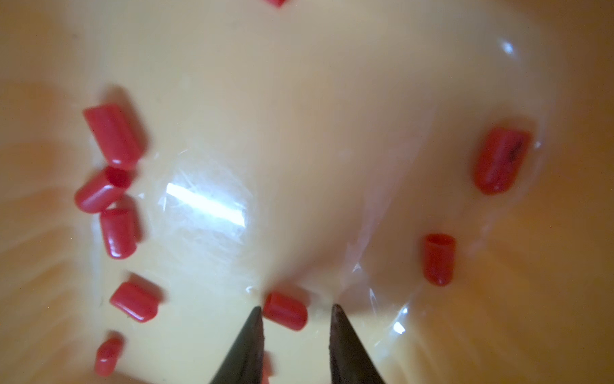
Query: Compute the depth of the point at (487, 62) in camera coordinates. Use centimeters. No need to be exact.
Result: approximately 6 centimeters
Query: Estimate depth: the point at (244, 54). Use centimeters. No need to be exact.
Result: approximately 6 centimeters
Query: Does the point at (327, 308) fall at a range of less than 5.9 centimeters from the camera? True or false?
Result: false
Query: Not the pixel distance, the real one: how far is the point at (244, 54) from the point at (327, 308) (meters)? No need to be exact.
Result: approximately 0.09 meters
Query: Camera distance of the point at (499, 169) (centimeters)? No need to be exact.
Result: approximately 7 centimeters
